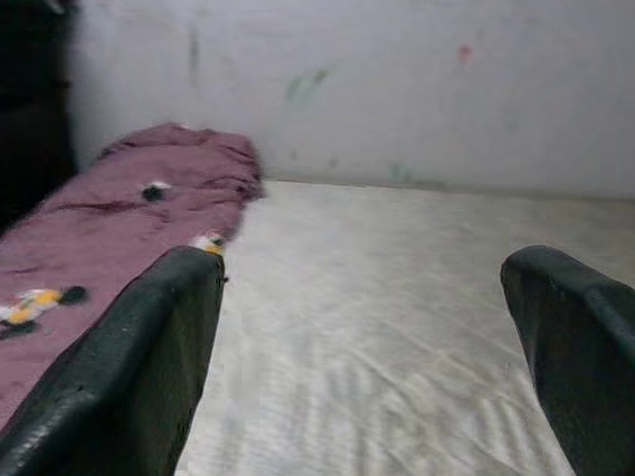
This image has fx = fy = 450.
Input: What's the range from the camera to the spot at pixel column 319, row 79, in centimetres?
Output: It's 123.9 cm away.
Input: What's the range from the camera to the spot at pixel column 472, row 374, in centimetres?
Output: It's 66.4 cm away.
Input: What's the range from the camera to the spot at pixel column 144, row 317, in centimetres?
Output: It's 6.9 cm away.
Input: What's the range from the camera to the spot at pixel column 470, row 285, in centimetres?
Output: It's 87.1 cm away.
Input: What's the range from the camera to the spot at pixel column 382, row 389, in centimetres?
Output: It's 63.5 cm away.
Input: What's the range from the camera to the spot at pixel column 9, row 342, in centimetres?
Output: It's 68.7 cm away.
